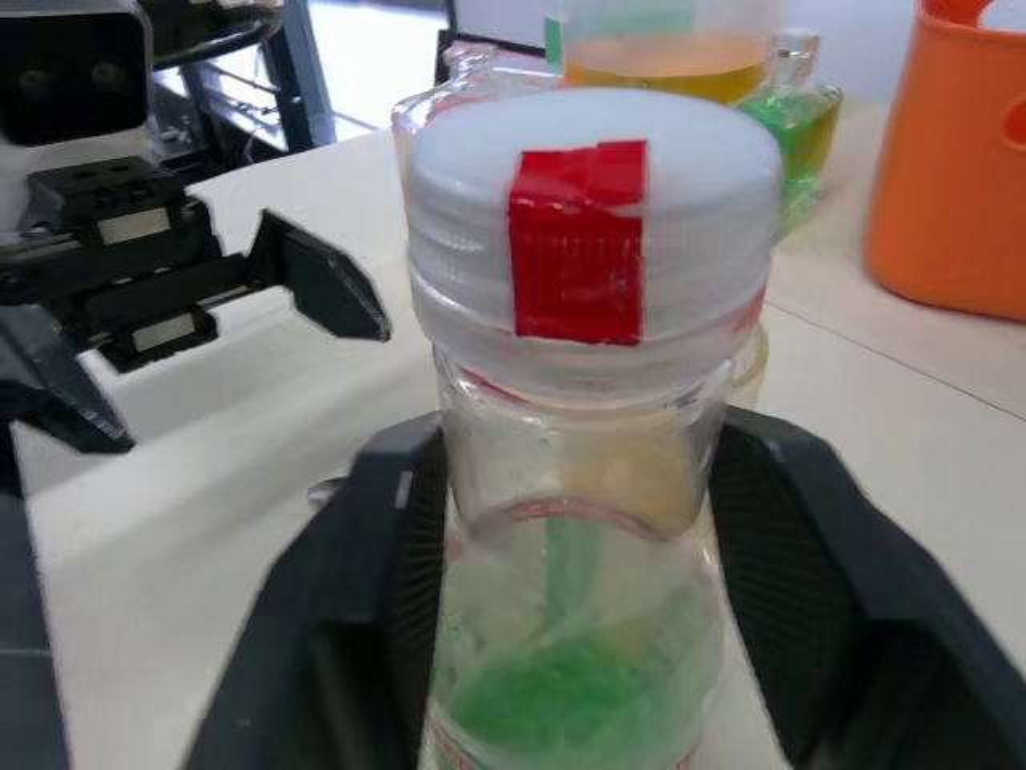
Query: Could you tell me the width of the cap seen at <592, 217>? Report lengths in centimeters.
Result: 3.6
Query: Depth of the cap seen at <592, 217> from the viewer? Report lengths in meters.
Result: 0.055
